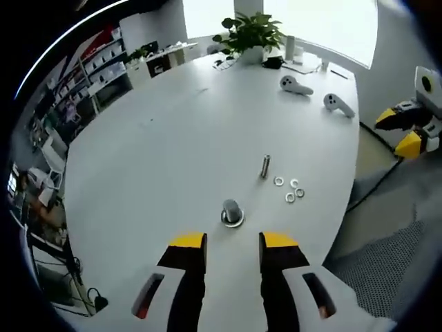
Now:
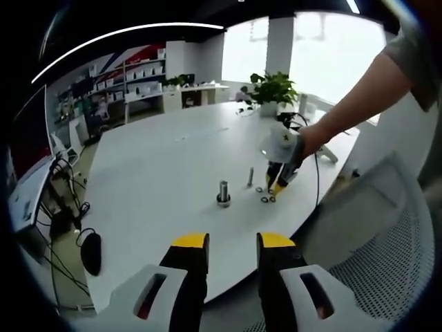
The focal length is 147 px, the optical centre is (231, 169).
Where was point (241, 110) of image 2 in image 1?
[219, 62]
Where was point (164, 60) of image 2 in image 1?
[121, 39]
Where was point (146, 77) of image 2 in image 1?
[106, 62]
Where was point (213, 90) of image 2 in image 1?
[181, 50]
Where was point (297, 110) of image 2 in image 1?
[284, 54]
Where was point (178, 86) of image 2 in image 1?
[141, 58]
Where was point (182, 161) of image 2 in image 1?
[158, 155]
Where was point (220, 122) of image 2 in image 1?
[196, 83]
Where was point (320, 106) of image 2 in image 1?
[305, 48]
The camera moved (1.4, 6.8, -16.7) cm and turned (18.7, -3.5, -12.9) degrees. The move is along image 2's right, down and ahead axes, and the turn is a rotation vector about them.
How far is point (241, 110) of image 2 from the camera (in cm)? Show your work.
Same point in image 1: (219, 62)
Lens distortion: too large to triangulate
Depth ≈ 98.8 cm
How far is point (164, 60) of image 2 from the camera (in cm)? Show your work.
Same point in image 1: (121, 39)
Lens distortion: too large to triangulate
Depth ≈ 376.6 cm
